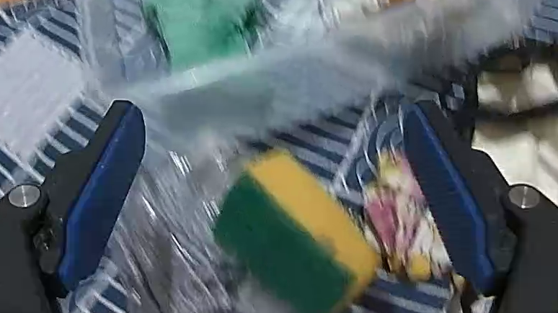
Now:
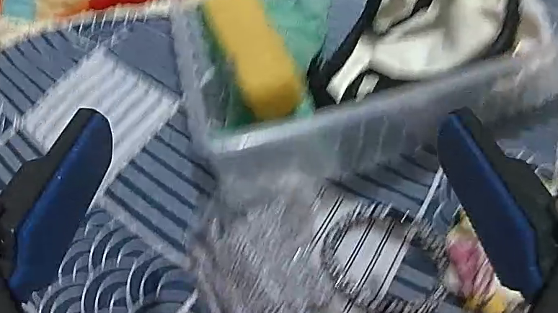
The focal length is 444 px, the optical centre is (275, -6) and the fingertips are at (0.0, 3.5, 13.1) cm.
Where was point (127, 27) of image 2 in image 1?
[55, 4]
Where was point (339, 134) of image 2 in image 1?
[255, 87]
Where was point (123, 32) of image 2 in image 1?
[50, 9]
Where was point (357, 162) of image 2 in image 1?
[274, 120]
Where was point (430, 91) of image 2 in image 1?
[350, 39]
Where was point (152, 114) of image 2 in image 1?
[75, 83]
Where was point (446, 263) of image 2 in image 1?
[365, 221]
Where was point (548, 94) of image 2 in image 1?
[480, 43]
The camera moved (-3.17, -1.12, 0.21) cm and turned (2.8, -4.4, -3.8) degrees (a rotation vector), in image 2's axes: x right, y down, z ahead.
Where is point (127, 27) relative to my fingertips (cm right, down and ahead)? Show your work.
Same point in image 1: (55, 4)
Lens distortion: too large to triangulate
Estimated depth ≈ 30.0 cm
Right of the camera ≈ -10.4 cm
Down from the camera ≈ 2.4 cm
From the fingertips = (right, down, depth) - fingertips = (-10.4, 2.4, 30.0) - (0.0, 3.5, 13.1) = (-10.4, -1.1, 16.9) cm
Is that point where the fingertips would close? no
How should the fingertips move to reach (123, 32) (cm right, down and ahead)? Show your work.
Same point in image 1: (50, 9)
Lens distortion: too large to triangulate
Estimated depth ≈ 29.4 cm
Right of the camera ≈ -10.5 cm
Down from the camera ≈ 2.7 cm
From the fingertips = (right, down, depth) - fingertips = (-10.5, 2.7, 29.4) - (0.0, 3.5, 13.1) = (-10.5, -0.8, 16.3) cm
Is that point where the fingertips would close? no
